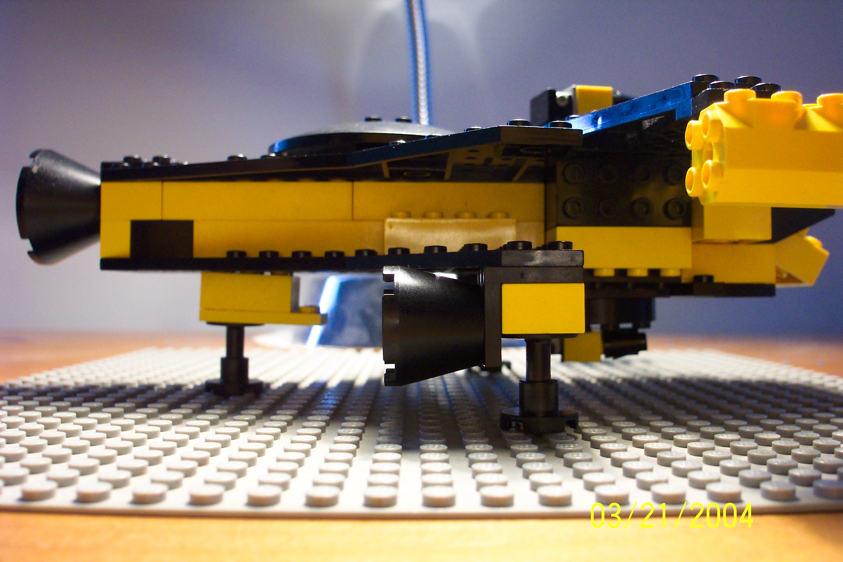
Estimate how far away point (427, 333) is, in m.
0.157
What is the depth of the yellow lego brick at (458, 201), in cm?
20.9
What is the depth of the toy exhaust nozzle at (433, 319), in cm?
16.6
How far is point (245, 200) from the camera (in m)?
0.205
